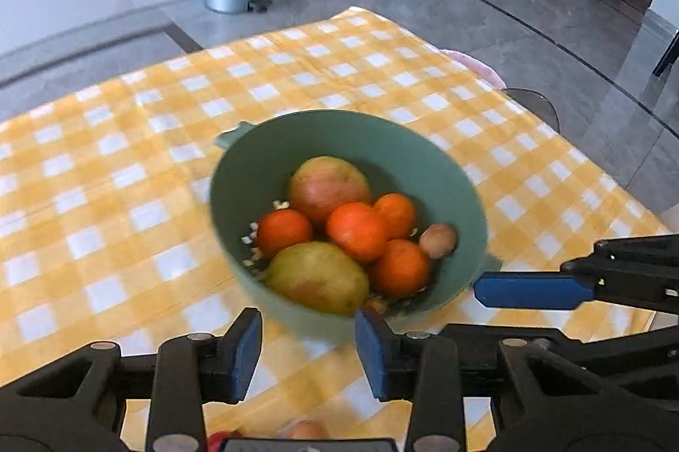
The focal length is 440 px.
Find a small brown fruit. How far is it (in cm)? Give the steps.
Pixel: (438, 241)
Edges: (426, 253), (452, 228)
Apparent size = √((452 - 426)² + (253 - 228)²) = 36 px
Actual size ≈ 2.7 cm
Depth = focal length × actual size / apparent size = 440 × 2.7 / 36 = 33.0 cm
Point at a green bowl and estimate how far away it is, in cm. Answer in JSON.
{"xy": [348, 149], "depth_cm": 37.6}
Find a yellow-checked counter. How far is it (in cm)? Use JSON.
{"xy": [9, 232], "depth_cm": 33.2}
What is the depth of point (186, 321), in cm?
30.6
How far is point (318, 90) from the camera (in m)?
0.516
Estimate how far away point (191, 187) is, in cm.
39.1
